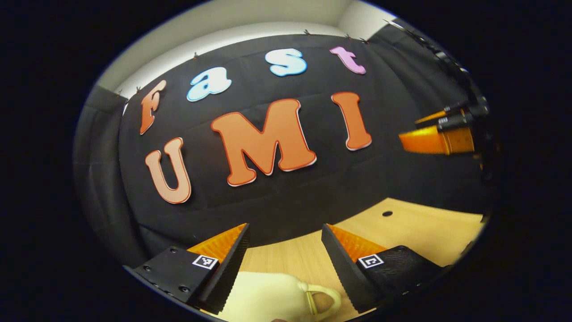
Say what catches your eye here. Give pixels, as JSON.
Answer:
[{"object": "wooden table", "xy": [429, 228]}, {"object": "small loop handle", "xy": [322, 300]}, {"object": "cream suitcase", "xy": [263, 297]}]

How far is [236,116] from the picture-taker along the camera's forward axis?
477mm

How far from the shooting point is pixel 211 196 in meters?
0.516

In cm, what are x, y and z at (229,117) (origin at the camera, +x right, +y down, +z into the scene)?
(-20.4, -19.5, 47.4)

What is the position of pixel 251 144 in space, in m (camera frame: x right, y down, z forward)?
(-0.120, -0.081, 0.498)

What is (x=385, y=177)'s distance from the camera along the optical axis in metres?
0.557

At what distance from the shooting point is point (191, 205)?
51.2 cm

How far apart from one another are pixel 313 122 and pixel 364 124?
0.222m

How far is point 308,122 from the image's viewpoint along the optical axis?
0.518 metres

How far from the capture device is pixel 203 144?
0.483 m

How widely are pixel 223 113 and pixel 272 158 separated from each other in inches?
10.75

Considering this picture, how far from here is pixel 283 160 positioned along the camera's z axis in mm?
518

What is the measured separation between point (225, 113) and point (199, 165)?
25.1cm

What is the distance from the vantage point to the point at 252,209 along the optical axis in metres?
0.554

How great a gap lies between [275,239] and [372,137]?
26.40 inches
